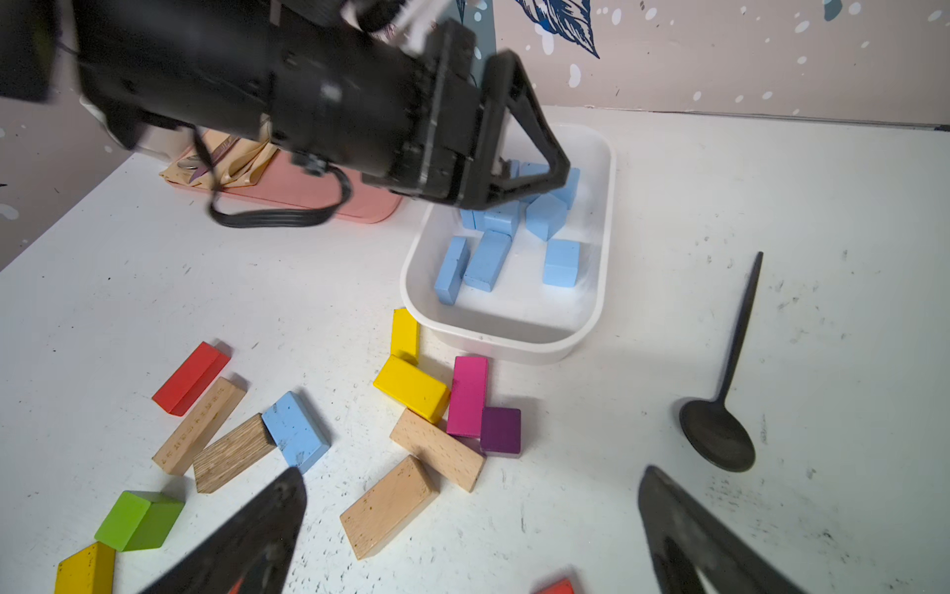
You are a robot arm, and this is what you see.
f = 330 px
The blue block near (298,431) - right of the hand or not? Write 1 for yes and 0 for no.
0
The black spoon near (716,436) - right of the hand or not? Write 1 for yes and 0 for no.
1
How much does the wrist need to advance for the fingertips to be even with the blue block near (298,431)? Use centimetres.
Around 13.6 cm
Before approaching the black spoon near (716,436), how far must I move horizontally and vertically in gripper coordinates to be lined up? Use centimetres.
17.3 cm to the right / 10.4 cm down
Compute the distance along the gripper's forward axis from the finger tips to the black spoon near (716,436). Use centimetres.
Around 10.9 cm
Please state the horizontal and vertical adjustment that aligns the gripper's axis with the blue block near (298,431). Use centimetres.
14.6 cm to the left / 13.1 cm down
